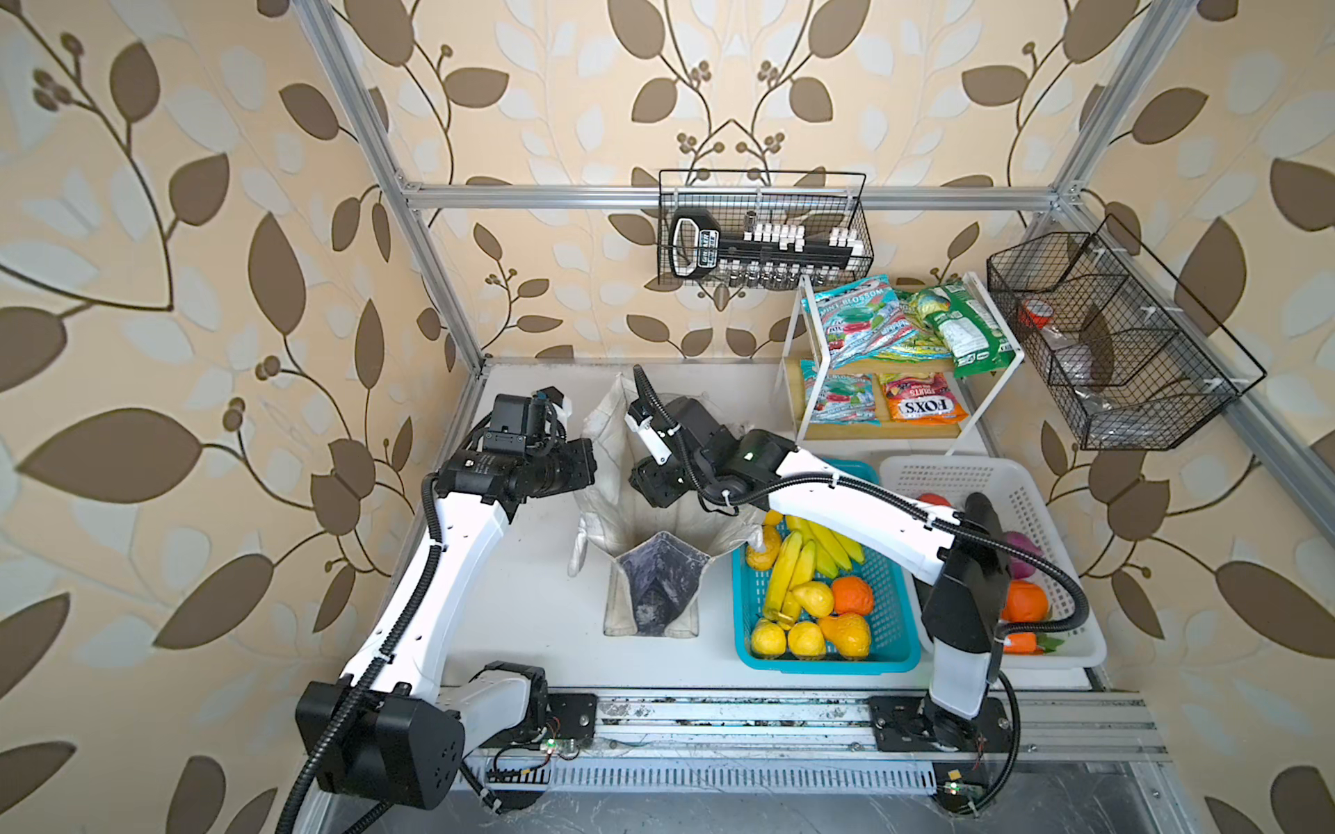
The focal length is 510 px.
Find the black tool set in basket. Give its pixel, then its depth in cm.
(760, 254), 85.3 cm
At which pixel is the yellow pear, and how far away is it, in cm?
(850, 632), 78.1 cm
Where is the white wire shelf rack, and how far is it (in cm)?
(879, 362), 76.6 cm
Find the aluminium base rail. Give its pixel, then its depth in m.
(585, 728), 0.747 m
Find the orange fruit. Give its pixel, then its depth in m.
(849, 593), 0.819 m
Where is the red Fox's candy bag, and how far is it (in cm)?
(916, 400), 91.3 cm
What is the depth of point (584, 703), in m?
0.767
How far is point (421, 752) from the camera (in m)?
0.389
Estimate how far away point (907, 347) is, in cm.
74.9
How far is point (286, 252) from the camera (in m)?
0.704
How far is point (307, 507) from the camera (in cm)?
73.8
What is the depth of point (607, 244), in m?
1.021
